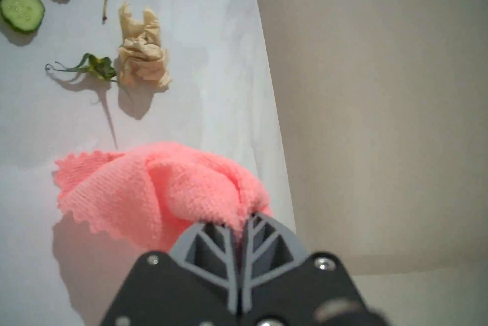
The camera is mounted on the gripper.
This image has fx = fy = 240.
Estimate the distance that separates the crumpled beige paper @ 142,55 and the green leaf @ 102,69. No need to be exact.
31 mm
